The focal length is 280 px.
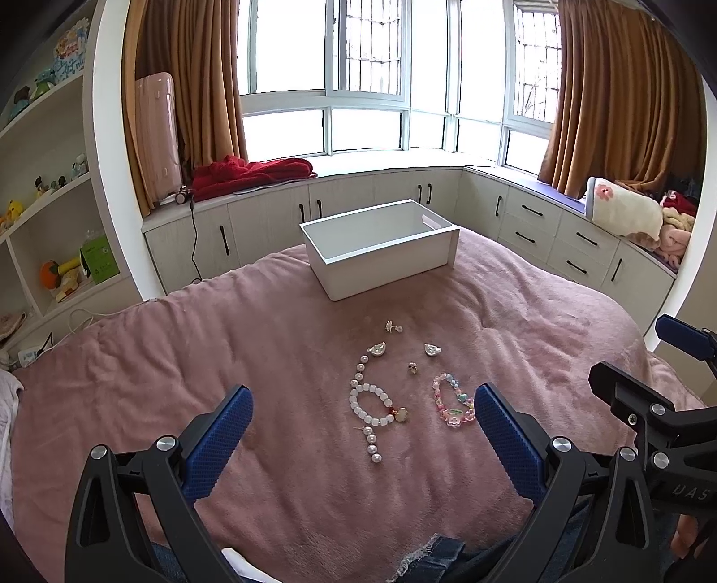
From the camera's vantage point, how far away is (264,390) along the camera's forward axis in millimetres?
371

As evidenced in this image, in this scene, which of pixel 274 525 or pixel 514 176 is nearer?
pixel 274 525

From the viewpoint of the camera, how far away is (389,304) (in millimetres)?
510

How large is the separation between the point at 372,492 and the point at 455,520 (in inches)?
3.93

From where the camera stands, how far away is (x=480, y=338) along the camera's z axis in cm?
42.9

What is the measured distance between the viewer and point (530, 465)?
64 mm

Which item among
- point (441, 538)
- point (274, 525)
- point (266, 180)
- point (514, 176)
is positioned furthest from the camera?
point (514, 176)

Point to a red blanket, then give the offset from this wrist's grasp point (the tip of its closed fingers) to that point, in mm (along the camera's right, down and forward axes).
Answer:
[256, 173], offset (-434, -595, 846)

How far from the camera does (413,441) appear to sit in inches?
12.21

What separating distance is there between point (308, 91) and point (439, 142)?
132.5 cm

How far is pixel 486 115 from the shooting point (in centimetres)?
169.7

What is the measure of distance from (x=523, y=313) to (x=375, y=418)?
0.34 metres

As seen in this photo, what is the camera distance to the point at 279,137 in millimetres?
1426

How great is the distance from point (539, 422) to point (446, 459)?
5.20 inches

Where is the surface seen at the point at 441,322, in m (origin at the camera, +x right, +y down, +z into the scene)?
(0.141, 0.023, 0.468)

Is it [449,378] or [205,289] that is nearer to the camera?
[449,378]

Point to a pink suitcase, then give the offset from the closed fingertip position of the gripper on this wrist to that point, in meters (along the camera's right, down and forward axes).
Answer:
(157, 135), offset (-0.821, -0.737, 0.577)

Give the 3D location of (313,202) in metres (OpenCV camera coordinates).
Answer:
(-0.211, -0.468, 1.130)

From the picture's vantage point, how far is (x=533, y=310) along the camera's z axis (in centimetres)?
45.6

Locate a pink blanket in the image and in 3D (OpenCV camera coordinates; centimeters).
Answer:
[179, 359], at (-32.3, 8.9, 40.8)

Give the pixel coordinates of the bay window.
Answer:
[323,67]
